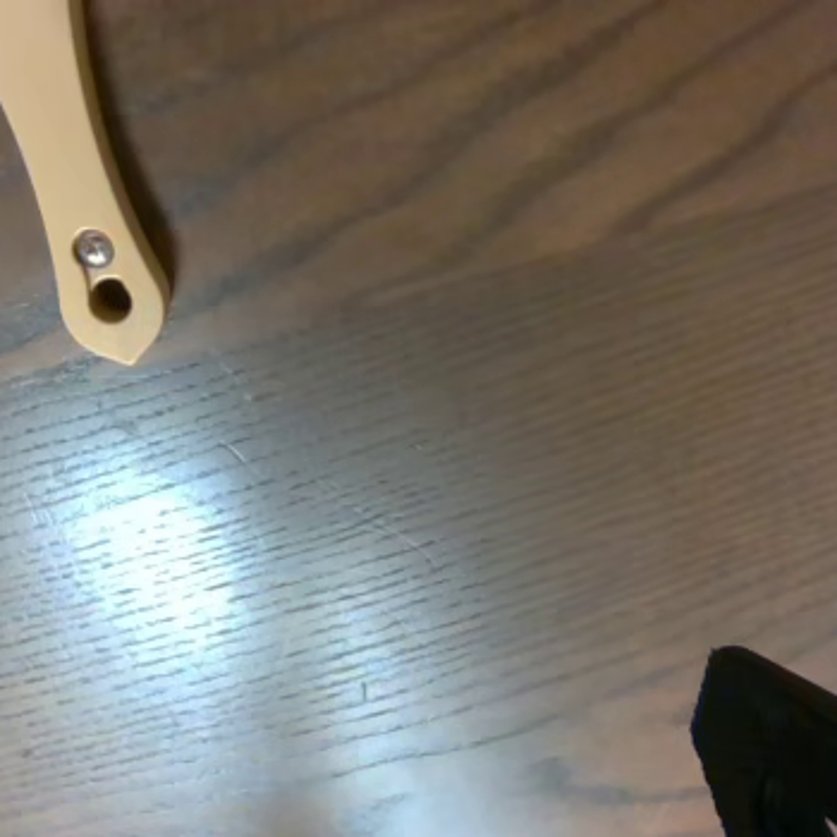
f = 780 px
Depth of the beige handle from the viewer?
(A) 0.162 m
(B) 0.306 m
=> A
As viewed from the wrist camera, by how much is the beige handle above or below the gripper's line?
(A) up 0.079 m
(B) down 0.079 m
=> A
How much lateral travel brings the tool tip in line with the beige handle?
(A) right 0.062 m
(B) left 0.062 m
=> B
